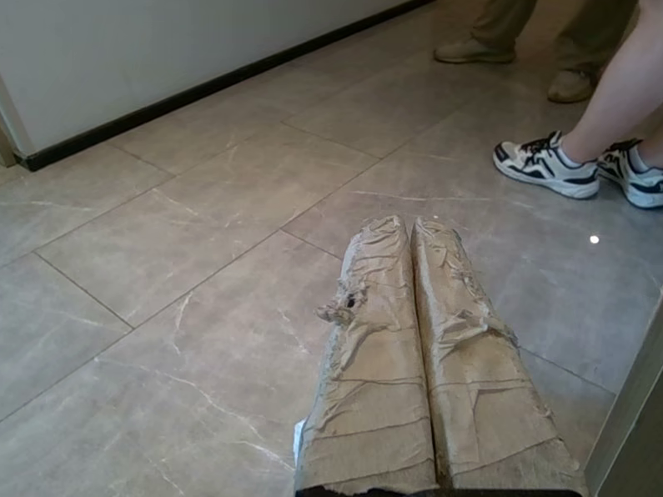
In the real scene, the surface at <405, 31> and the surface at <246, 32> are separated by 3 feet, point to point.
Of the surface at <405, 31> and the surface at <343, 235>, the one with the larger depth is the surface at <405, 31>.
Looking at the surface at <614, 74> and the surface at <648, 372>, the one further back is the surface at <614, 74>.
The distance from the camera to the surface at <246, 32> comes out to 7 feet.
